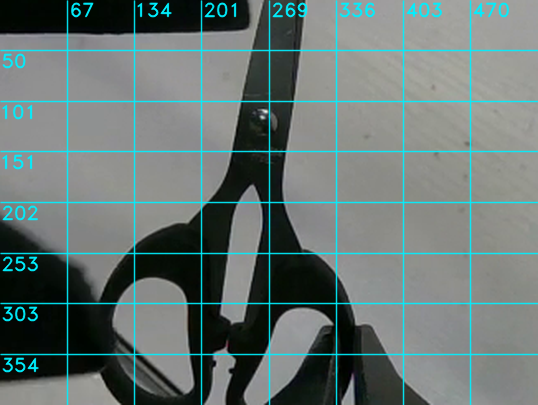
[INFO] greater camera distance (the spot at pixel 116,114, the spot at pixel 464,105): spot at pixel 116,114
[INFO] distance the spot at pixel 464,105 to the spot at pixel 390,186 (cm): 5.2
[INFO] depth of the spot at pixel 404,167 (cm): 31.3
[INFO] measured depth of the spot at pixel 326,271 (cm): 13.6
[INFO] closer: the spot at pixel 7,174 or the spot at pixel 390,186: spot at pixel 390,186
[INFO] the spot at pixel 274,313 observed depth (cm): 13.9
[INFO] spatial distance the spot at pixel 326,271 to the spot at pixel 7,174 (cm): 31.9
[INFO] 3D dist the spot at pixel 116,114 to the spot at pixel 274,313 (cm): 26.9
